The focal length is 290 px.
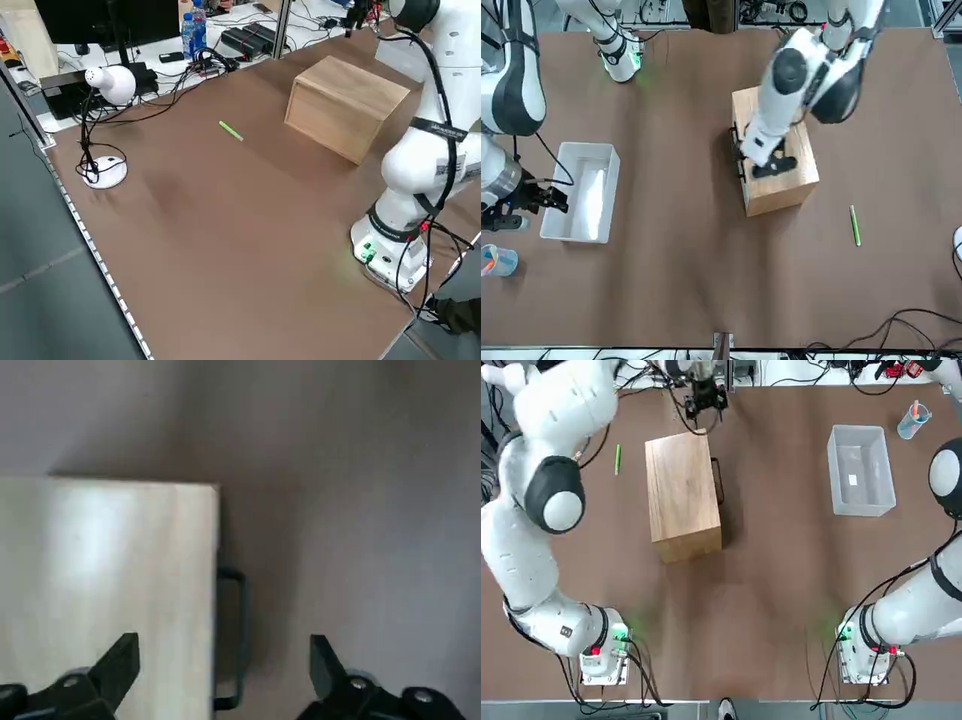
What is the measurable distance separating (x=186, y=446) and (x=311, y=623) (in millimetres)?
345

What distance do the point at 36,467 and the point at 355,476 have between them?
46.9cm

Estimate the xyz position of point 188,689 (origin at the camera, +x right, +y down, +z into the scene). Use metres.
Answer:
(-0.049, 0.136, 0.271)

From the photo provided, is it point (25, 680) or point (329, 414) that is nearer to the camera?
point (25, 680)

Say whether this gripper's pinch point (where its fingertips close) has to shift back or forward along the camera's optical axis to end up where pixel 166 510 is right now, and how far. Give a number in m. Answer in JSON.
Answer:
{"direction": "forward", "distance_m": 0.080}

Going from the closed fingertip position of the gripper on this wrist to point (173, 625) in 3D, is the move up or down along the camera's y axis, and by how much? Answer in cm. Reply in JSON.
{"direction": "down", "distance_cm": 2.1}

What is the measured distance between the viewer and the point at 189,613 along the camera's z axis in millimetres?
258

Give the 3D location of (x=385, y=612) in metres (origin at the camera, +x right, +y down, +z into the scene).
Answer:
(0.242, 0.116, 0.490)

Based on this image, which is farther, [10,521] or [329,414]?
[329,414]

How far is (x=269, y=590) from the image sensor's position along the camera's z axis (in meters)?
0.473

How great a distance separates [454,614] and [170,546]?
0.507m

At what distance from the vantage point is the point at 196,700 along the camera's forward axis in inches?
10.76

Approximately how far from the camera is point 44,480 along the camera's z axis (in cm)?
22.3

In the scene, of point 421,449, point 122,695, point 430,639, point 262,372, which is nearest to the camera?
point 122,695

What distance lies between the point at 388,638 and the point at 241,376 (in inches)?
19.00

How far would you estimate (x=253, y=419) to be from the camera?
41.6 centimetres

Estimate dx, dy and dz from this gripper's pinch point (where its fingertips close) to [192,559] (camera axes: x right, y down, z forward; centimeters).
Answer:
(-3.3, -3.7, 9.1)

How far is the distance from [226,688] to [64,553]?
387 millimetres

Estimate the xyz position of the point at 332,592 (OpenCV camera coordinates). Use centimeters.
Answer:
(14.8, 8.0, 47.9)

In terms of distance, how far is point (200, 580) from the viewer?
0.827 ft

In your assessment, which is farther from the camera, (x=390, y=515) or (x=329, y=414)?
(x=390, y=515)

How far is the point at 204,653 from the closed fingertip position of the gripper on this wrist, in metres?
0.124

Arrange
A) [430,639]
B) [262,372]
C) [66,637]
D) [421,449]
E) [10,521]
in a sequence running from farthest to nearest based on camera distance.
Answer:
[430,639] → [421,449] → [262,372] → [66,637] → [10,521]

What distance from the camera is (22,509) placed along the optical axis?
0.227 m

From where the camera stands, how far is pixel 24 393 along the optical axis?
1.305 ft

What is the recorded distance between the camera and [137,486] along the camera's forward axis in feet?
0.756

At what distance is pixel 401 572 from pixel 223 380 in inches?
15.93
